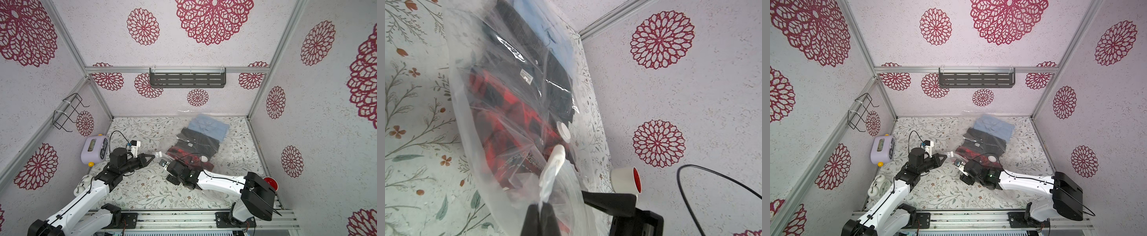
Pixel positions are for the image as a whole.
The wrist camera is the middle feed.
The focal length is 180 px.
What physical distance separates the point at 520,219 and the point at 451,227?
0.089m

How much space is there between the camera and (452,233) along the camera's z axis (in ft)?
0.622

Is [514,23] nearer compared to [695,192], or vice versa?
[514,23]

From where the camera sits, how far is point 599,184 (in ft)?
1.915

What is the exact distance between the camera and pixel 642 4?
29.76 inches

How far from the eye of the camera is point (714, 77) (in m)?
0.674

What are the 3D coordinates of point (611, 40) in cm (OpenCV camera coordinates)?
(16.4, -33.1, 83.7)

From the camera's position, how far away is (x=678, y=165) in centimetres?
72.7

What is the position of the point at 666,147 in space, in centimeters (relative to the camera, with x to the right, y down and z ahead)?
(34.2, 10.3, 74.5)

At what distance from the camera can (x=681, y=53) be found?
2.348 ft

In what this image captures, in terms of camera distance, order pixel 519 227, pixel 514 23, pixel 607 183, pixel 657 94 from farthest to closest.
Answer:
pixel 657 94
pixel 607 183
pixel 514 23
pixel 519 227

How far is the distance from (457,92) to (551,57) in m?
0.278

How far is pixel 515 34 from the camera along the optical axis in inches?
13.73

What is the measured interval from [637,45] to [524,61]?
1.941ft

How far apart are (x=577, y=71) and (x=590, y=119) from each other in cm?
17.1

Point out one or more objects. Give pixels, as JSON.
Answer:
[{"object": "small white slider clip", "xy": [554, 160]}]

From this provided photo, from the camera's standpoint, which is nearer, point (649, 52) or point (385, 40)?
point (385, 40)

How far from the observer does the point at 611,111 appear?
2.764ft
